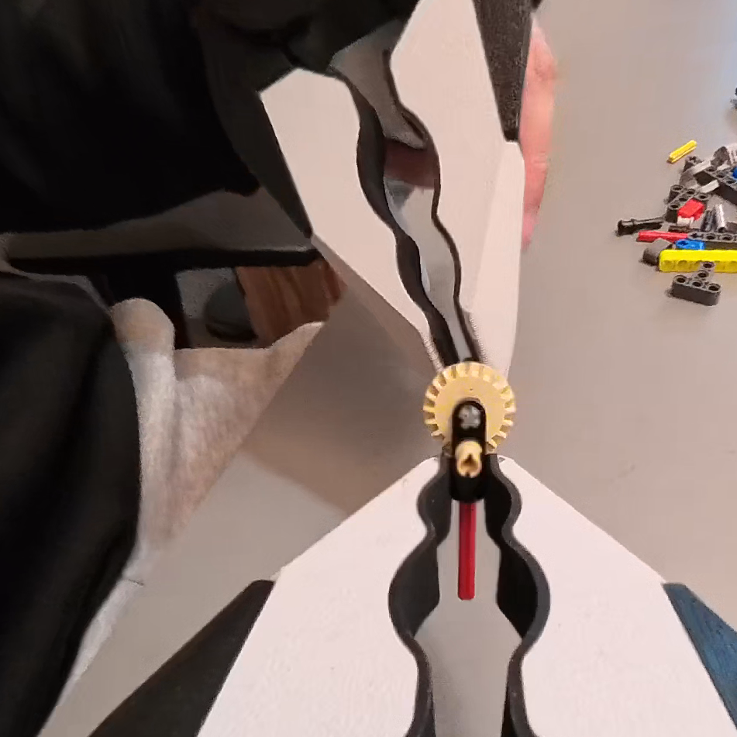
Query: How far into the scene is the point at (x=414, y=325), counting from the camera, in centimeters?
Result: 18 cm
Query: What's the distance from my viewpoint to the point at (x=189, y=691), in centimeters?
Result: 7 cm
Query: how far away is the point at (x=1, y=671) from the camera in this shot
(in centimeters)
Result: 24 cm
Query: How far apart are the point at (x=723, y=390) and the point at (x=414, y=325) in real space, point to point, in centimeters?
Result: 16 cm
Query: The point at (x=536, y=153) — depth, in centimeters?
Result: 22 cm
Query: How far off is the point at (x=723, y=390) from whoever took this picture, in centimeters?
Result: 25 cm
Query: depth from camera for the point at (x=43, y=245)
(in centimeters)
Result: 52 cm
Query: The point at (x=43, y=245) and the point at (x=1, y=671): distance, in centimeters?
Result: 35 cm
